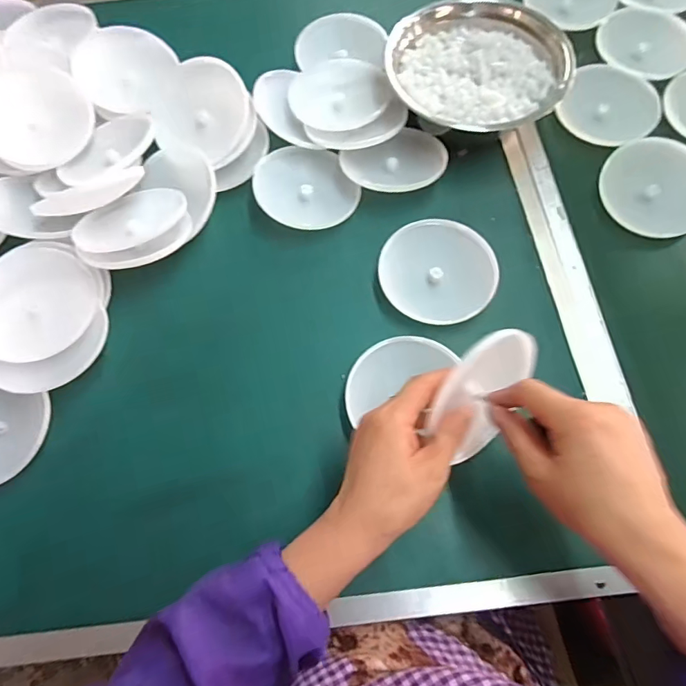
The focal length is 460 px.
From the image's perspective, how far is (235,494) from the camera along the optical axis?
1.667 ft

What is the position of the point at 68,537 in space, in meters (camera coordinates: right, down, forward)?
(-0.245, 0.173, 0.393)

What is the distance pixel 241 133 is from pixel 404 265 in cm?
22.7

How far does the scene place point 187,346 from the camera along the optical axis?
0.509 m

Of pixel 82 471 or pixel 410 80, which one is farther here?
pixel 410 80

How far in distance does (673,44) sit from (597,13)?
99 mm

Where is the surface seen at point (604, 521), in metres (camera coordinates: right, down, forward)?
(0.146, 0.101, 0.267)

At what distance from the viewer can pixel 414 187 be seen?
1.628 feet

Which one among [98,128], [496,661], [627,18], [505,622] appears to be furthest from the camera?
[627,18]

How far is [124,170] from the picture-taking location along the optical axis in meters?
0.462

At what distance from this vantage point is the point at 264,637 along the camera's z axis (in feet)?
0.870

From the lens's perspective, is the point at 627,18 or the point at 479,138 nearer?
the point at 479,138

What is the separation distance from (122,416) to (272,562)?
0.856ft

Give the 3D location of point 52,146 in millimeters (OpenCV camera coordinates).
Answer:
(-318, -214, 480)

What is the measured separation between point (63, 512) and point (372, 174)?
1.480ft

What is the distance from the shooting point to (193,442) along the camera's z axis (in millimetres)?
502

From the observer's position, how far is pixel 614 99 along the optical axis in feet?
1.831

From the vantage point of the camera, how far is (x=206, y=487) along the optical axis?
49.8cm

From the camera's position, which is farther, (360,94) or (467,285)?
(360,94)

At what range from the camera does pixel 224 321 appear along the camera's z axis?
527mm

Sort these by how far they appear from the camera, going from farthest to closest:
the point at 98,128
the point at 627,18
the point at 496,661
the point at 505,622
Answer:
the point at 627,18 > the point at 98,128 > the point at 505,622 > the point at 496,661

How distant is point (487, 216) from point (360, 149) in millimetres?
155

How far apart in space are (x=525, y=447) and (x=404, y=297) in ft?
0.720
